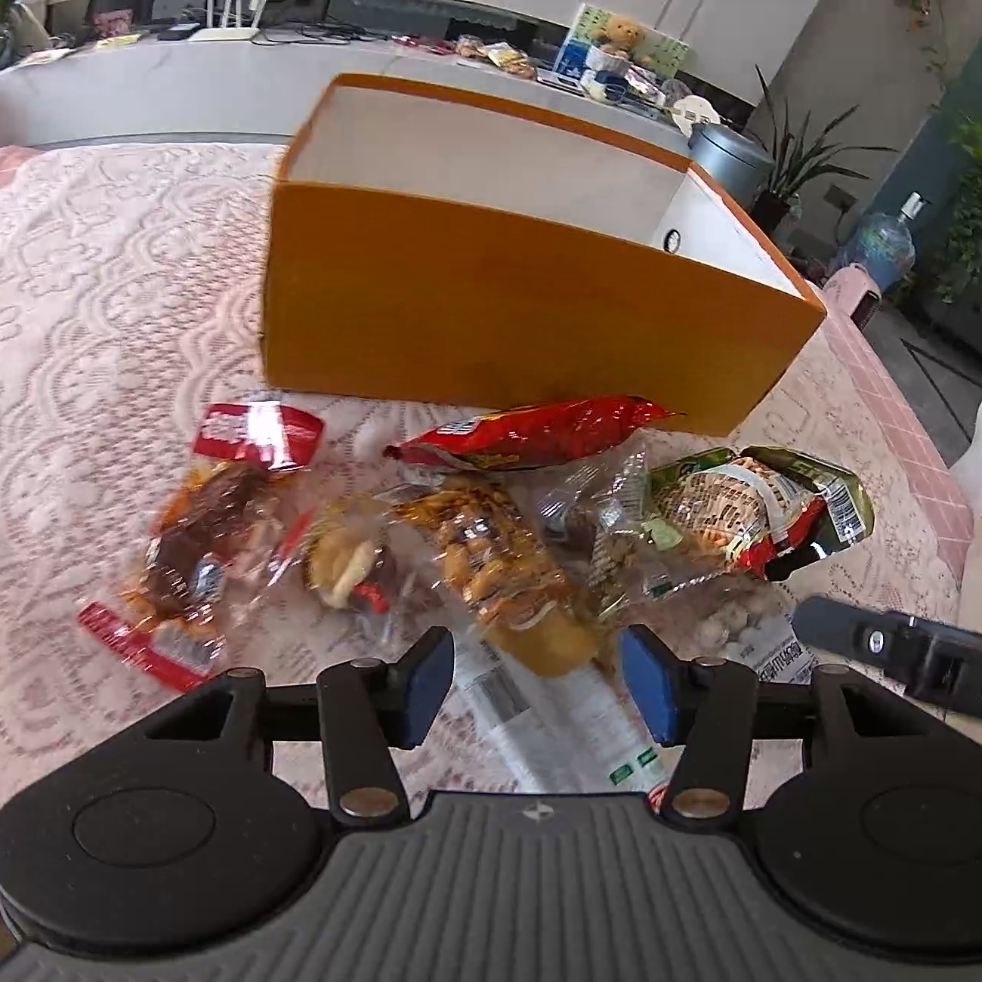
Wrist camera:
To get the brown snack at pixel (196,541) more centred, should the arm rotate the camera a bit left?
Yes
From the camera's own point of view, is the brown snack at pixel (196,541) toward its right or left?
Left
